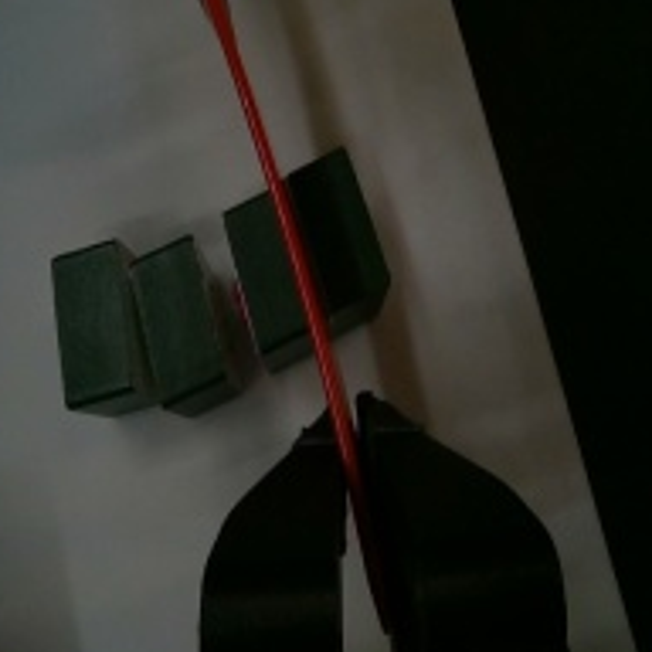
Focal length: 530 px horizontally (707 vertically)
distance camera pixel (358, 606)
Pixel (358, 606) has a depth from the camera of 18.8 centimetres.
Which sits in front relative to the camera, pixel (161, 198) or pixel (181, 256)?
Comparing how far pixel (161, 198) and pixel (181, 256) are from the camera, the nearer is pixel (181, 256).
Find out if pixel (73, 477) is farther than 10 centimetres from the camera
Yes
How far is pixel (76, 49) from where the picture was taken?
The distance from the camera to pixel (76, 49) comes out to 22.3 centimetres.
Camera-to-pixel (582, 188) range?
The estimated depth of pixel (582, 188) from the camera is 21.1 centimetres.
